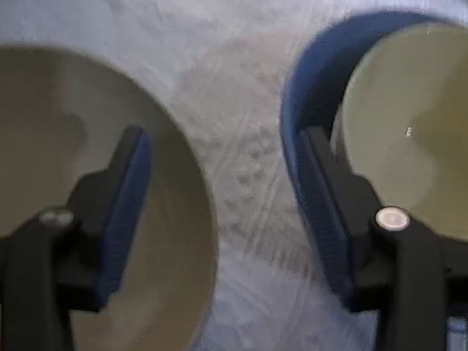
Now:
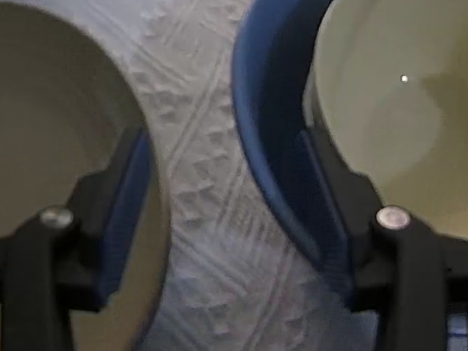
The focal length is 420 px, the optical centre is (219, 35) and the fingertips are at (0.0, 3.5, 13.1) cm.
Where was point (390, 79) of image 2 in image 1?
[396, 131]
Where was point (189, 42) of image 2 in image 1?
[219, 93]
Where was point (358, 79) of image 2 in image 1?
[371, 130]
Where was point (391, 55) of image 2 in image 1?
[399, 113]
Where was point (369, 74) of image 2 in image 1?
[379, 127]
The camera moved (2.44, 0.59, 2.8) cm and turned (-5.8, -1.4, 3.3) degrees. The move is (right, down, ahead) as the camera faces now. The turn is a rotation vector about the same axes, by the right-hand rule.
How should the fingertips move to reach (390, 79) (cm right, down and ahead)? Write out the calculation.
Match in image 1: (396, 131)
Lens distortion: too large to triangulate
Depth by eye ≈ 17.3 cm
Right of the camera ≈ 7.5 cm
Down from the camera ≈ 1.9 cm
From the fingertips = (right, down, depth) - fingertips = (7.5, 1.9, 17.3) - (0.0, 3.5, 13.1) = (7.5, -1.6, 4.2) cm
Would the fingertips close on that exact spot? no
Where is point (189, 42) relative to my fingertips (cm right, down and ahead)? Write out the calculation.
Match in image 1: (219, 93)
Lens distortion: small
Without the rotation = (219, 93) rotated by (5.8, 1.4, -3.3) degrees = (231, 50)
Parallax in x = 231 - 189 = 42 px
Pixels from centre = 231 - 219 = 12 px
Depth = (focal length × move right - pixels from centre × move ahead) / parallax = (420 × 2.44 - 12 × 2.8) / 42 = (1024.8 - 33.6) / 42 = 991.2 / 42 = 23.6 cm
Right of the camera = (x - centre x) × depth / focal length = (189 - 219) × 23.6 / 420 = -1.7 cm
Down from the camera = (y - centre y) × depth / focal length = (42 - 35) × 23.6 / 420 = 0.4 cm
From the fingertips = (right, down, depth) - fingertips = (-1.7, 0.4, 23.6) - (0.0, 3.5, 13.1) = (-1.7, -3.1, 10.5) cm
Would the fingertips close on that exact spot? no
